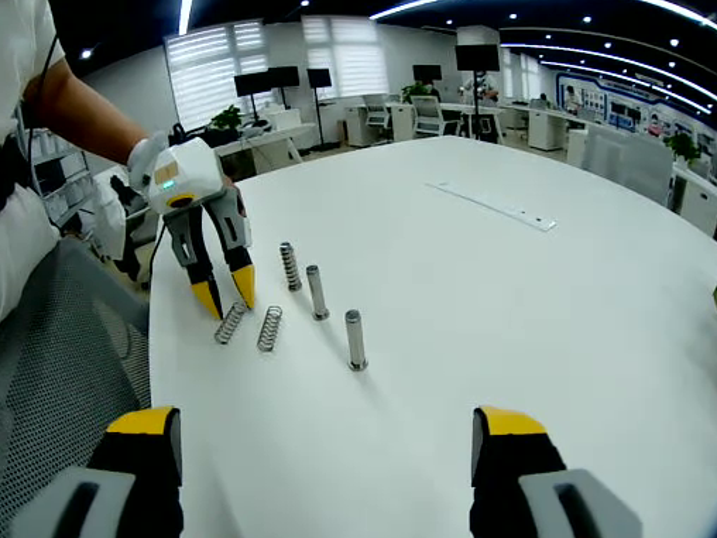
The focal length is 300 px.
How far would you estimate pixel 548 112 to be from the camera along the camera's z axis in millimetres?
3776

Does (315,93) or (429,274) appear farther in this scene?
(315,93)

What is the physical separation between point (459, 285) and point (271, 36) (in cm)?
522.4

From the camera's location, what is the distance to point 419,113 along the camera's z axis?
3451mm

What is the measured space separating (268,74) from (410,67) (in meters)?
2.920

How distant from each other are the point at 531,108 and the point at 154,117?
6.304 m

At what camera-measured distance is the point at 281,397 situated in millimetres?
223

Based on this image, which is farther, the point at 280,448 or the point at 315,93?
the point at 315,93

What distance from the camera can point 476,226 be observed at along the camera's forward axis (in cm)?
44.5

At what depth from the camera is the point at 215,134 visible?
1.990 meters

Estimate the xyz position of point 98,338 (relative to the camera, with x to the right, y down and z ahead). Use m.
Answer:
(-0.293, 0.079, 0.234)

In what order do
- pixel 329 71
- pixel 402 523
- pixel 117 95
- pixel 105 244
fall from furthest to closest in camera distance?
pixel 329 71 → pixel 117 95 → pixel 105 244 → pixel 402 523

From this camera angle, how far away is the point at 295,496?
0.152 meters

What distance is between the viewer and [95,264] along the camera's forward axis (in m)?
0.277

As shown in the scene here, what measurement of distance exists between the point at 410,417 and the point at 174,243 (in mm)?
289

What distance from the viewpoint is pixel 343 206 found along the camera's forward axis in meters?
0.556

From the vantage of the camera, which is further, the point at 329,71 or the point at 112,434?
the point at 329,71

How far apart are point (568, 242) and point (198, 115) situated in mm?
4861

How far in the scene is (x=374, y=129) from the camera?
4.525 meters

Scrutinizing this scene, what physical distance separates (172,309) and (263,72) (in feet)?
15.395

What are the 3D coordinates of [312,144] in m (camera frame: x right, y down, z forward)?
(-0.750, -2.136, 4.748)

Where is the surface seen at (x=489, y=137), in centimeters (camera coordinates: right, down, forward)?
(194.2, -189.5, 374.5)

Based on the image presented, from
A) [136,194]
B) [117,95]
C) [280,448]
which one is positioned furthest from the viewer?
[117,95]
